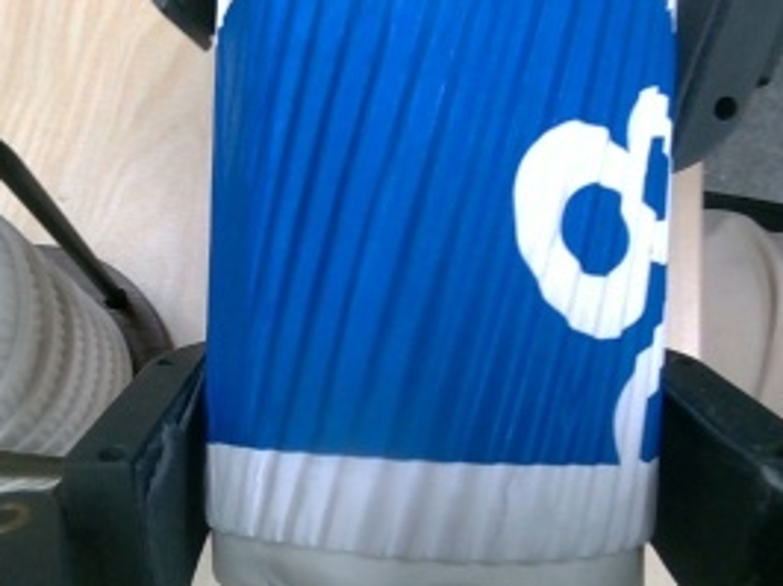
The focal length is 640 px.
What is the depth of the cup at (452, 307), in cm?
7.2
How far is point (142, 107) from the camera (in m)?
0.28
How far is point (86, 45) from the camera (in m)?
0.28
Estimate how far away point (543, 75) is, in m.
0.06
